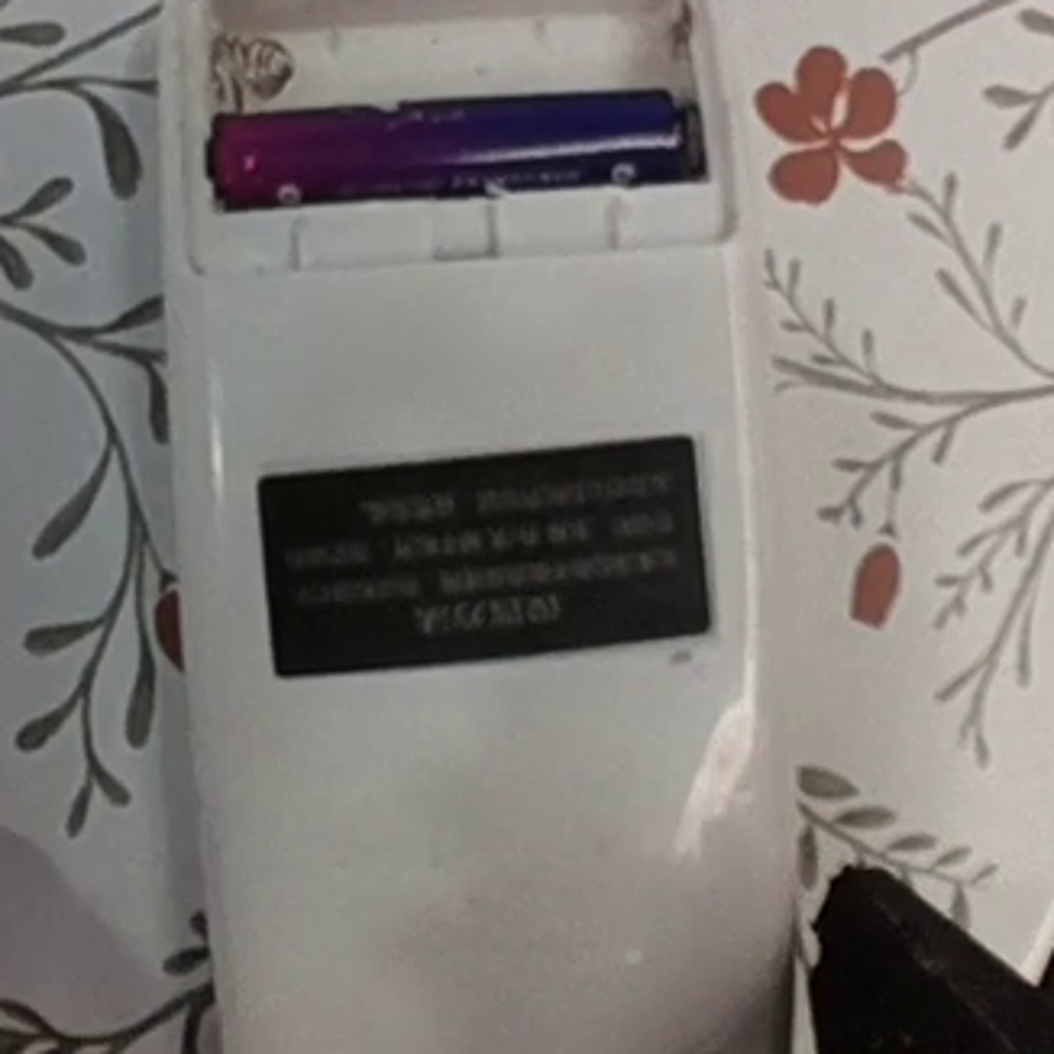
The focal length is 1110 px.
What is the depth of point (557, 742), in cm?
8.9
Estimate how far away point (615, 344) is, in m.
0.092
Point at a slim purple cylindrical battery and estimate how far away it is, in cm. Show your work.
Position in the image: (548, 137)
Edge pixels: (208, 163), (695, 132)
Apparent size = √((695 − 208)² + (163 − 132)²) = 488 px
Real size ≈ 4.5 cm
Depth = focal length × real size / apparent size = 1110 × 4.5 / 488 = 10.2 cm
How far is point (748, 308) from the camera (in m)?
0.093
